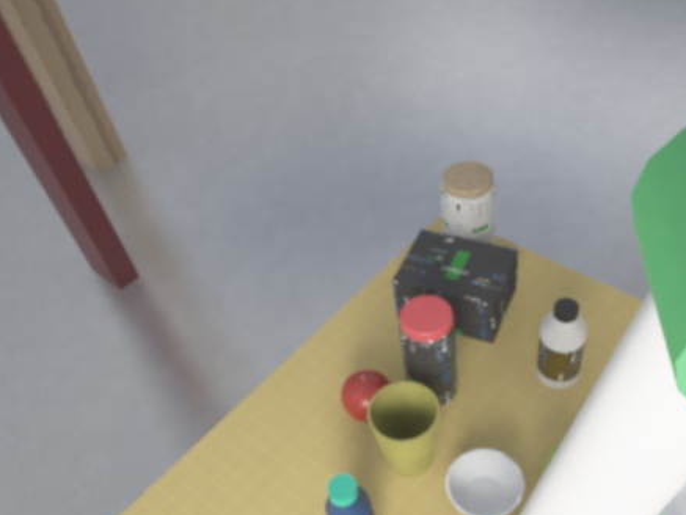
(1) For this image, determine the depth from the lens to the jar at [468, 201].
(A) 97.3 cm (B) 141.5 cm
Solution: (A)
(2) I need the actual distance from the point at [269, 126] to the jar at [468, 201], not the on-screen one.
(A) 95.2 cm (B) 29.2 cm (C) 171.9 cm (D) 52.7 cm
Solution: (C)
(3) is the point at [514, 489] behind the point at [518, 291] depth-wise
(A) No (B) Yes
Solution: (A)
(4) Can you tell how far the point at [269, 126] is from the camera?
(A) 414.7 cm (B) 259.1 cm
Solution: (B)
